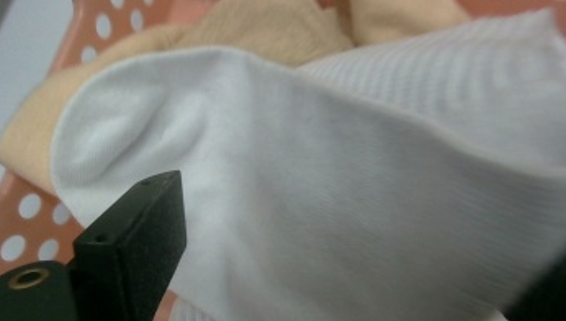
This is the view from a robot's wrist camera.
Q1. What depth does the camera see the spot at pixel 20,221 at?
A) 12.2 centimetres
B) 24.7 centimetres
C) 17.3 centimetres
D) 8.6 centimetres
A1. A

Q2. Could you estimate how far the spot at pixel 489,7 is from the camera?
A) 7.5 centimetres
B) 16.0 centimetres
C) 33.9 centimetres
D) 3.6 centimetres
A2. B

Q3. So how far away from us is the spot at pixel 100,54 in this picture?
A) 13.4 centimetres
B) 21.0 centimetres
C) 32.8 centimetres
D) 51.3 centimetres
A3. A

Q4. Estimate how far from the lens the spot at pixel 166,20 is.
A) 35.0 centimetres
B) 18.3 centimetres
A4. B

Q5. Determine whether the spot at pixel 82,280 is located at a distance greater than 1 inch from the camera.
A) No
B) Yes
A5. B

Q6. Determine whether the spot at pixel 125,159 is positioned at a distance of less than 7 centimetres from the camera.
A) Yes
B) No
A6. B

